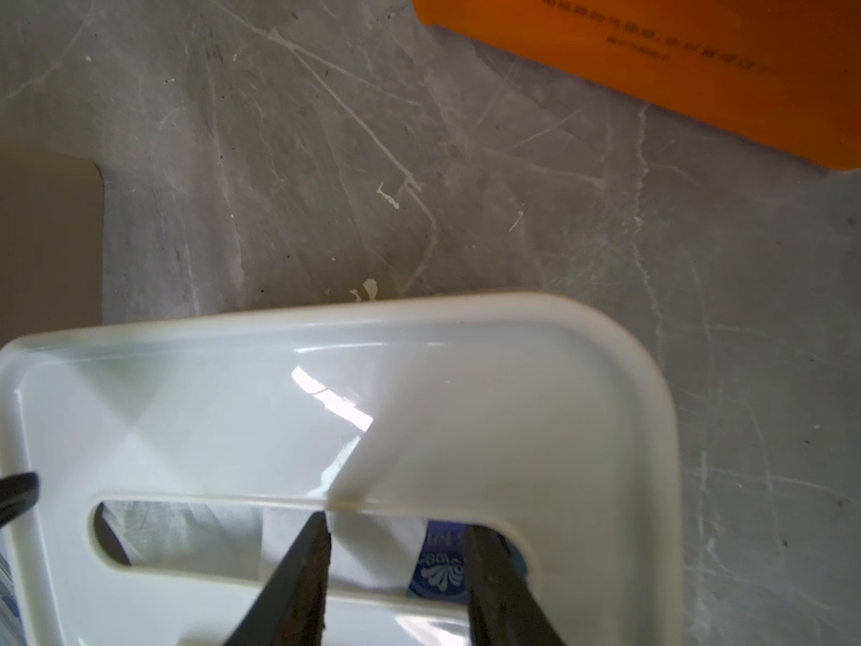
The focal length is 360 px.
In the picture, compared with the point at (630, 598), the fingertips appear higher.
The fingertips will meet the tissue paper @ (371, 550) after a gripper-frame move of 0.6 centimeters to the left, 1.6 centimeters down and 0.5 centimeters forward.
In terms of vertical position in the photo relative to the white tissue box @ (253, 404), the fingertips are further down.
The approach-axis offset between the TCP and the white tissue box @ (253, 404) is 2.2 centimeters.
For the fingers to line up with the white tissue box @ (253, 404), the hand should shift 4.0 centimeters to the left.
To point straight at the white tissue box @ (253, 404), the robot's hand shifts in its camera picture up.
